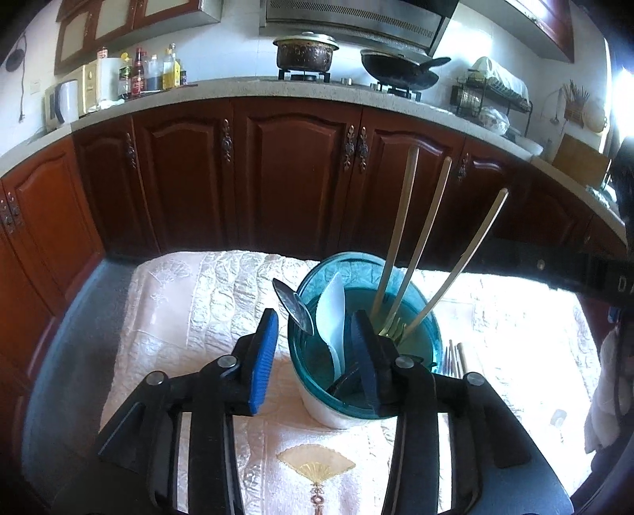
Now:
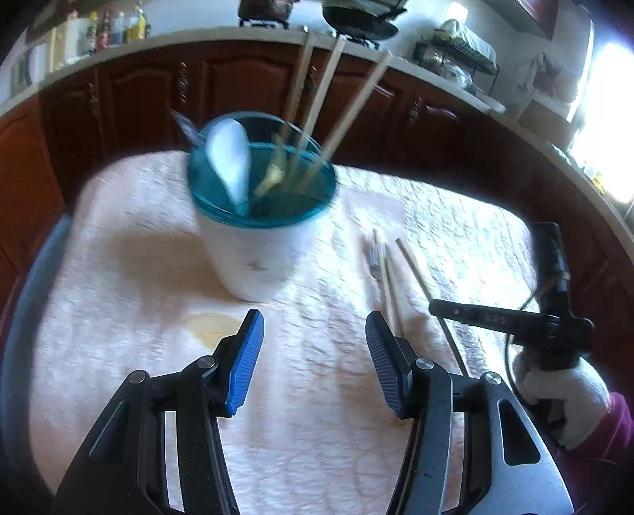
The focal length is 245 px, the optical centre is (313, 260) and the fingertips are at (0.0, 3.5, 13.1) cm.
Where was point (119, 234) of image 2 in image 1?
[186, 352]
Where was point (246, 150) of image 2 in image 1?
[343, 297]
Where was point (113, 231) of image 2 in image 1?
[178, 347]
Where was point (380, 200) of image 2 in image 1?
[454, 305]
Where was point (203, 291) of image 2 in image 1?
[294, 422]
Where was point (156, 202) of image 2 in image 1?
[225, 318]
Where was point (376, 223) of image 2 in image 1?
[450, 330]
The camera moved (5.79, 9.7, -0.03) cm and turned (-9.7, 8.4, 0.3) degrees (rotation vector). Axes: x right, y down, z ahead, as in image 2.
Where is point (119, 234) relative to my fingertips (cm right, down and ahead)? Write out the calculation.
Match in image 1: (186, 352)
Lens distortion: too large to triangulate
Estimated depth ≈ 22.3 cm
Right of the camera ≈ -23.1 cm
Down from the camera ≈ -3.1 cm
From the fingertips = (right, down, depth) - fingertips = (-23.1, -3.1, 22.3) - (0.0, 3.5, 13.1) = (-23.1, -6.6, 9.2) cm
Is that point where the fingertips would close? no
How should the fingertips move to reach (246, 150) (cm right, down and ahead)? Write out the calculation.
Match in image 1: (343, 297)
Lens distortion: too large to triangulate
Estimated depth ≈ 20.7 cm
Right of the camera ≈ -6.3 cm
Down from the camera ≈ -10.3 cm
From the fingertips = (right, down, depth) - fingertips = (-6.3, -10.3, 20.7) - (0.0, 3.5, 13.1) = (-6.3, -13.8, 7.6) cm
Is that point where the fingertips would close? no
